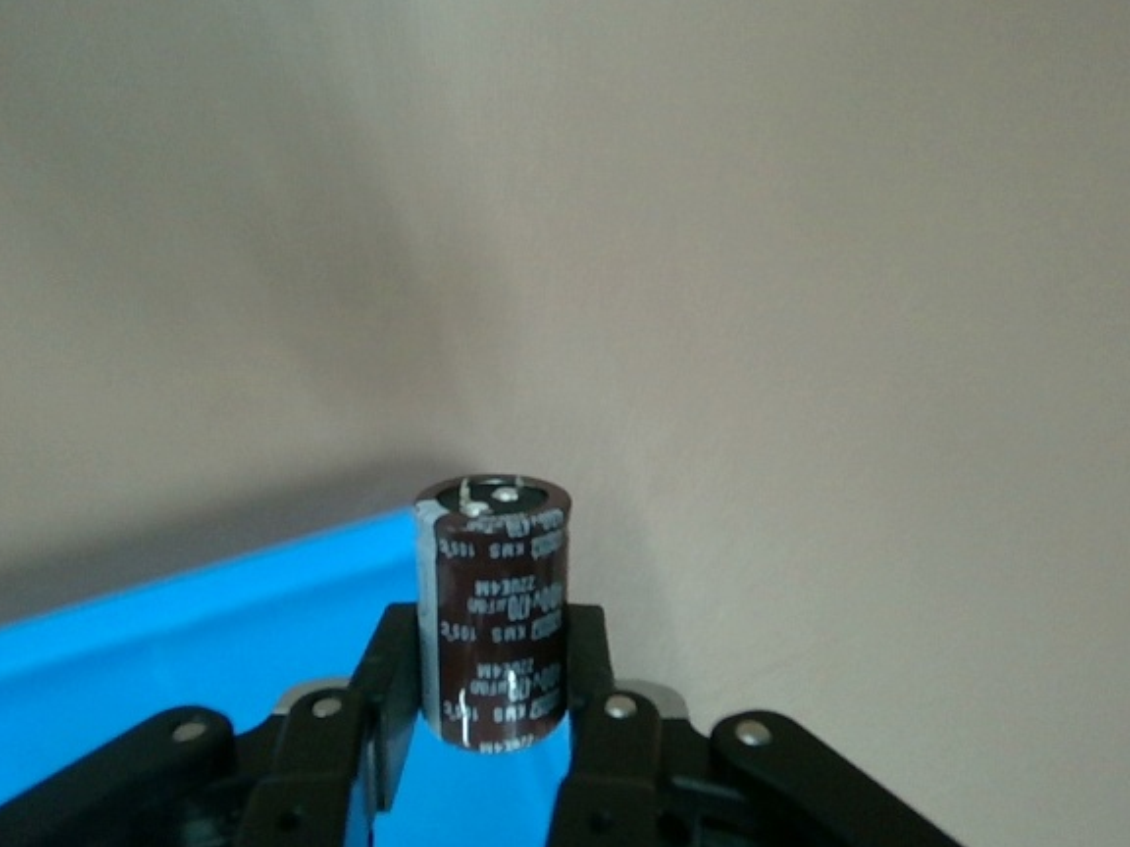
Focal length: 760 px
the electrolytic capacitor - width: 2.8 centimeters.
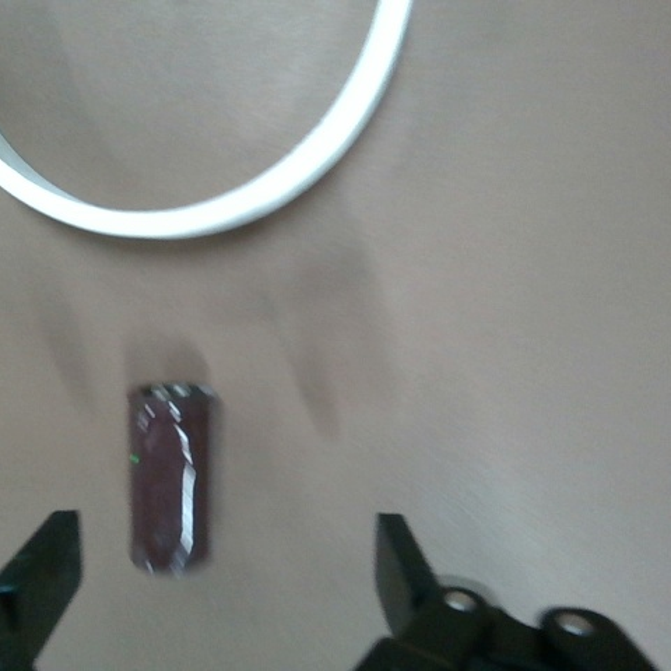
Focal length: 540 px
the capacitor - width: 2.7 centimeters.
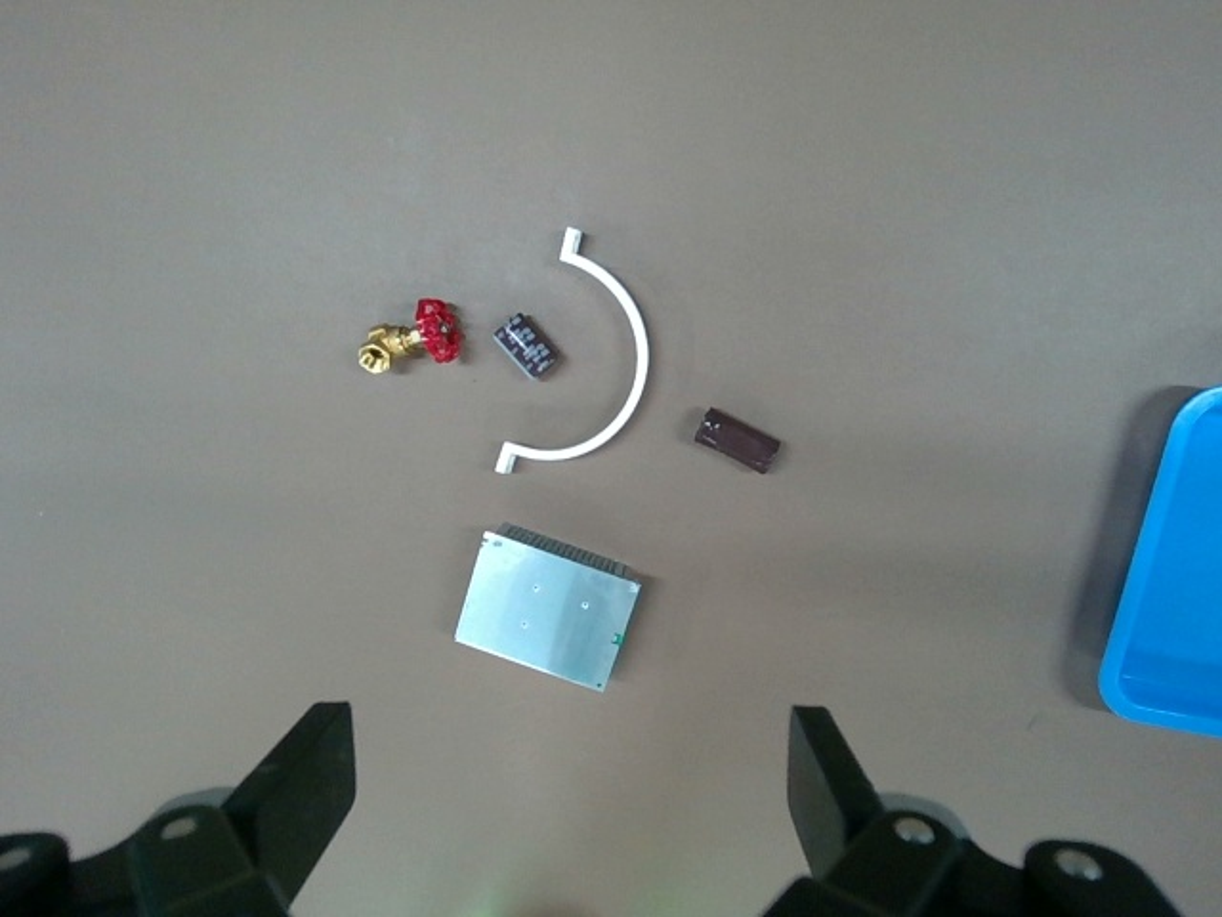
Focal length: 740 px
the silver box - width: 13.3 centimeters.
